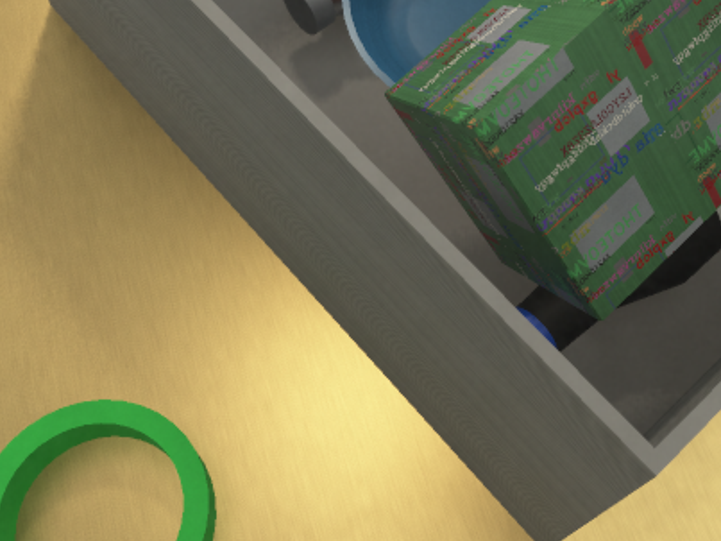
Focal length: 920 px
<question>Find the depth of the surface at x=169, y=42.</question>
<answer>About 15 inches</answer>
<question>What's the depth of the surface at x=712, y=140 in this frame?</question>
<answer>About 12 inches</answer>
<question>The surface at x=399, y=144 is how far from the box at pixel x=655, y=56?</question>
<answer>About 8 inches</answer>
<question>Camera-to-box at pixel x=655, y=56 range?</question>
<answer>About 12 inches</answer>
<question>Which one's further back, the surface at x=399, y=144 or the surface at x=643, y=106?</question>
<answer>The surface at x=399, y=144</answer>
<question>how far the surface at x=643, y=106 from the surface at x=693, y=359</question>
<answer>About 7 inches</answer>
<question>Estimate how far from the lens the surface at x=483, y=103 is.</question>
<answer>About 11 inches</answer>
